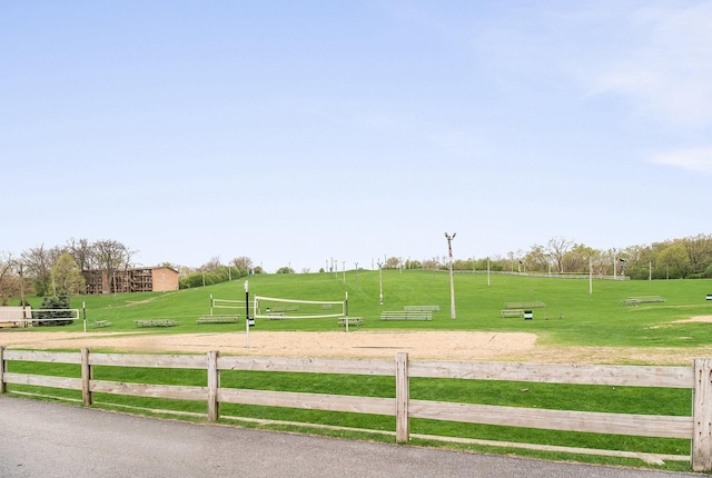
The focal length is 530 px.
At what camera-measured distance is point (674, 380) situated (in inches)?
244

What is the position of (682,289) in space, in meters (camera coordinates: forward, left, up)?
(67.75, -41.73, -6.47)

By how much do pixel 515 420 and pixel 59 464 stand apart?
5962mm

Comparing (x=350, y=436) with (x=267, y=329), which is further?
(x=267, y=329)

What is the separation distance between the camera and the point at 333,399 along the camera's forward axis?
780 cm

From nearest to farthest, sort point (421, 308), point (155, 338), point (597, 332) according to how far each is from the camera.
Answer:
point (597, 332)
point (155, 338)
point (421, 308)

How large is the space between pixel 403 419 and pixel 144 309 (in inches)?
2583

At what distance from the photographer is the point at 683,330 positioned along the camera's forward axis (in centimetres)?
2253

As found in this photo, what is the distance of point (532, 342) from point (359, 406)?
15.3 meters

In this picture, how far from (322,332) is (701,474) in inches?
963

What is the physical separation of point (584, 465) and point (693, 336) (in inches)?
682

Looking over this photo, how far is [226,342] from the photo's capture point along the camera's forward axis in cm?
2483

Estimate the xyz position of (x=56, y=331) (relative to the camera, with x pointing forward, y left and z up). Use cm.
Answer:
(4056, 2294, -711)

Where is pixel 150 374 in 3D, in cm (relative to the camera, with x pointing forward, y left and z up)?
(1681, 651, -429)

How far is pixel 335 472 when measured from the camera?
20.5 feet

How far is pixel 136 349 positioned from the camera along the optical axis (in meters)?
22.8

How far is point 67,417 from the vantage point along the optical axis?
9.90 metres

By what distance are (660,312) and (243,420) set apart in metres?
32.8

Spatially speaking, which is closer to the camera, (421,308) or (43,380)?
(43,380)

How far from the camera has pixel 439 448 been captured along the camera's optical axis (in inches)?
281

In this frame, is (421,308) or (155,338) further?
(421,308)

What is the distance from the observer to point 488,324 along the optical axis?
33.6 m

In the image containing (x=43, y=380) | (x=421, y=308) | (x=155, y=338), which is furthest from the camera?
(x=421, y=308)
